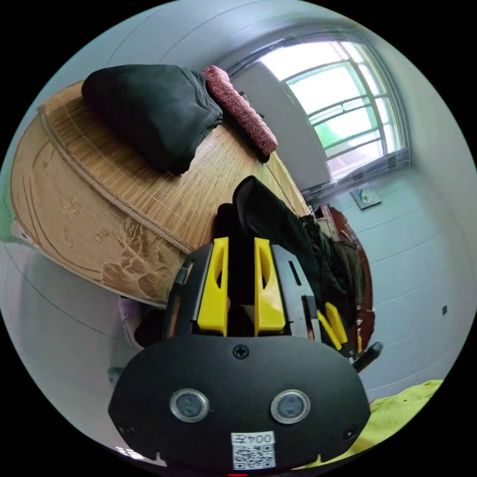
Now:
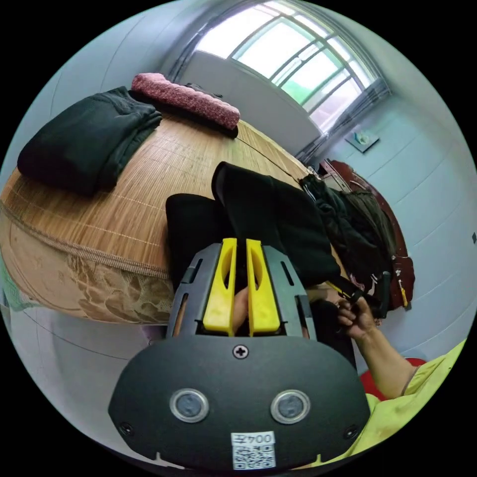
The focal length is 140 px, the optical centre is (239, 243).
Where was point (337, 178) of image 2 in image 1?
[330, 224]
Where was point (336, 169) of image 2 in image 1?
[332, 216]
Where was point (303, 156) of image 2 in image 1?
[307, 194]
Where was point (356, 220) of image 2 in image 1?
[336, 266]
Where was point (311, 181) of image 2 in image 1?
[309, 221]
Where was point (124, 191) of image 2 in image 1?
[189, 182]
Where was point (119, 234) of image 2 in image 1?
[183, 220]
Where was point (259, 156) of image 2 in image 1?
[276, 185]
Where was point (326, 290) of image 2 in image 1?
hidden
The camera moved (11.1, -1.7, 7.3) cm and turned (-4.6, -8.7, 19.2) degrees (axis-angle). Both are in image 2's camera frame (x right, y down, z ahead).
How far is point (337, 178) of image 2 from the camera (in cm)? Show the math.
Same point in image 1: (330, 224)
Lens distortion: too large to triangulate
Depth ≈ 177.8 cm
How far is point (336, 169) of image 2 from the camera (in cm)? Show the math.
Same point in image 1: (332, 216)
Lens distortion: too large to triangulate
Depth ≈ 189.9 cm
